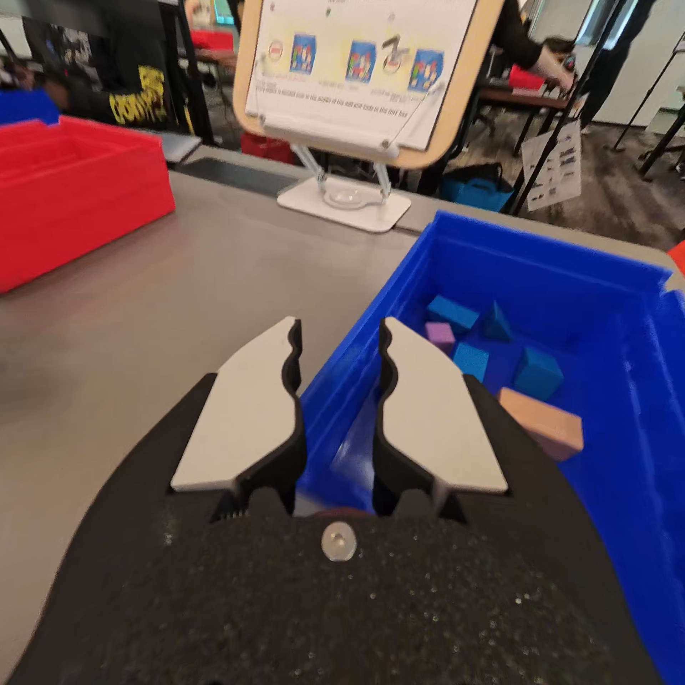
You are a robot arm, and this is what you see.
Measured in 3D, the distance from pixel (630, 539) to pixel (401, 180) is 231.6 centimetres.
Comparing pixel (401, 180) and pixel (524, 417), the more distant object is pixel (401, 180).
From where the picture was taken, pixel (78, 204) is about 35.7 centimetres away.
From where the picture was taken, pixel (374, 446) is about 7.6 centimetres away.
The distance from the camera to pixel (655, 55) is 410.4 centimetres.
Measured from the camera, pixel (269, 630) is 4.0 centimetres away.
